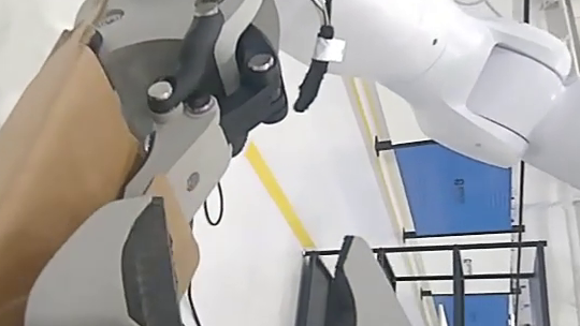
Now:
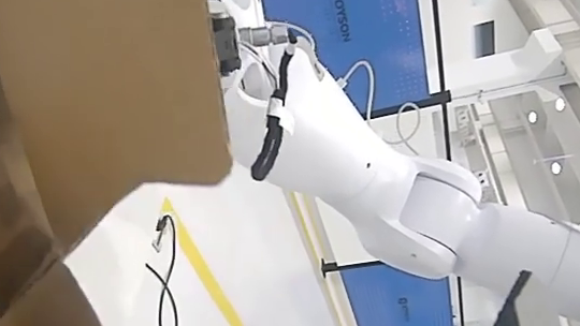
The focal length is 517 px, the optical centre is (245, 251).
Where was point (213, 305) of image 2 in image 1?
[259, 185]
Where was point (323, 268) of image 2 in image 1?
[377, 146]
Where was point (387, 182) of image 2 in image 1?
[456, 58]
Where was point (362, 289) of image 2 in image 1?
[416, 169]
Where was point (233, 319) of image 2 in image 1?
[280, 200]
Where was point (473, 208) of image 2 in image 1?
[558, 86]
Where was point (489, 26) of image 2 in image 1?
out of view
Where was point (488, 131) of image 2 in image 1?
out of view
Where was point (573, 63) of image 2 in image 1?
out of view
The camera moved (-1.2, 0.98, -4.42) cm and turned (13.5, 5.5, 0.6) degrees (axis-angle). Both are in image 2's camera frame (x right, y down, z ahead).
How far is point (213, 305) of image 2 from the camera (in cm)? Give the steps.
Match in image 1: (259, 185)
Lens distortion: small
With the camera's turn undone = (259, 185) rotated by (-13.5, -5.5, -0.6) degrees = (209, 308)
Disparity in x = 209 - 213 = -4 px, too small to triangulate
Estimated depth ~ 225.2 cm
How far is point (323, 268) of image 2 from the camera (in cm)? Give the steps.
Match in image 1: (377, 146)
Lens distortion: small
With the camera's turn undone = (377, 146) rotated by (-13.5, -5.5, -0.6) degrees = (323, 269)
Disparity in y = 269 - 268 = 1 px, too small to triangulate
Estimated depth ~ 443.3 cm
